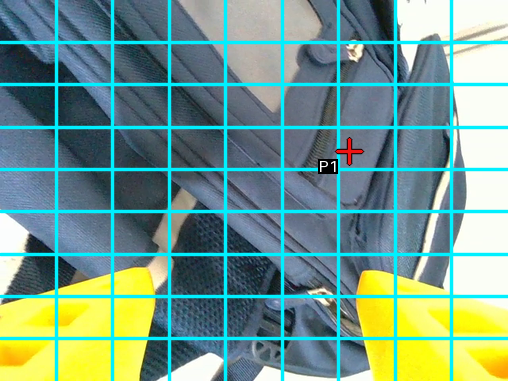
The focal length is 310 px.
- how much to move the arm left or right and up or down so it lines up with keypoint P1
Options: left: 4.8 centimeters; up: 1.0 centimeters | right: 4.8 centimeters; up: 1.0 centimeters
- right: 4.8 centimeters; up: 1.0 centimeters
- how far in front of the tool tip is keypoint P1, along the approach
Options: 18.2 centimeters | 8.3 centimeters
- 8.3 centimeters
